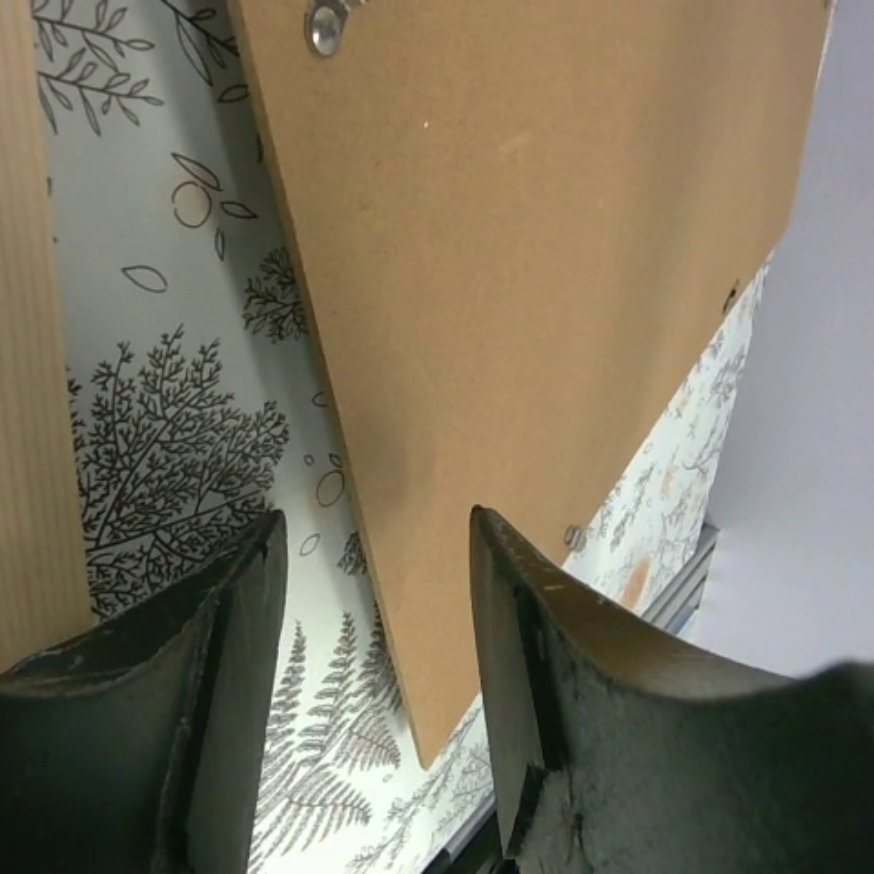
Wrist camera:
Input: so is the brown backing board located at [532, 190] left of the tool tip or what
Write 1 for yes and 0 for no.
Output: 0
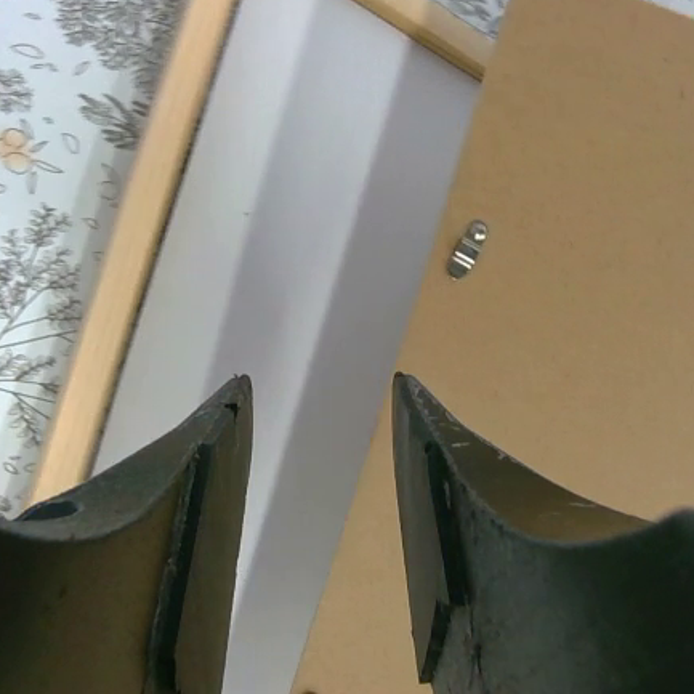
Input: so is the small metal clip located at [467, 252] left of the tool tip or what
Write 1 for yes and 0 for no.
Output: 0
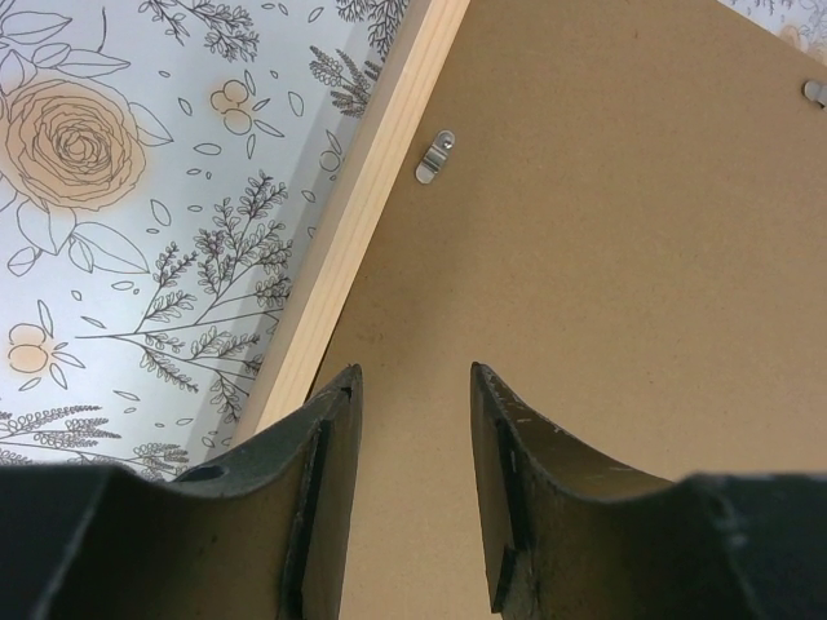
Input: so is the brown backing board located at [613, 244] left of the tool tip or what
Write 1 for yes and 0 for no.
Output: 0
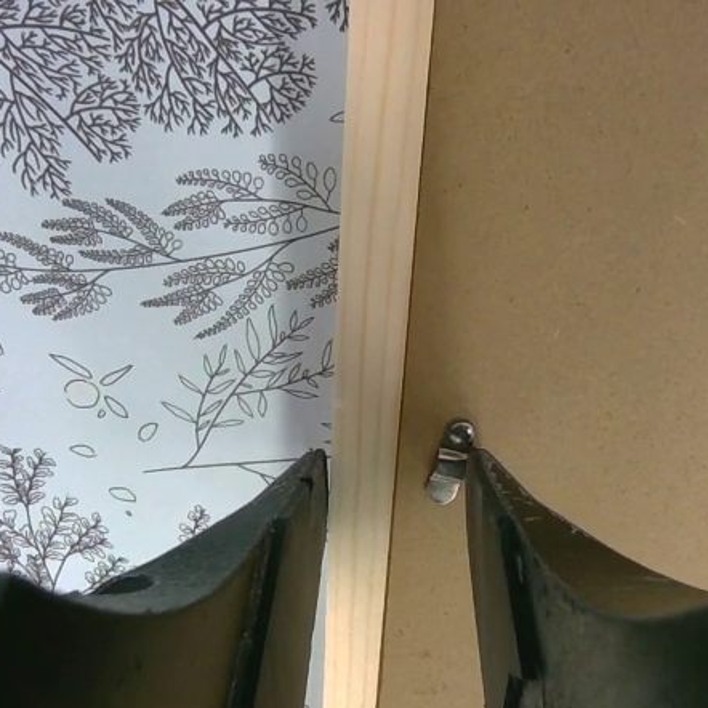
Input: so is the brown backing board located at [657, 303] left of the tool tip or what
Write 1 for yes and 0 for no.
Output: 0
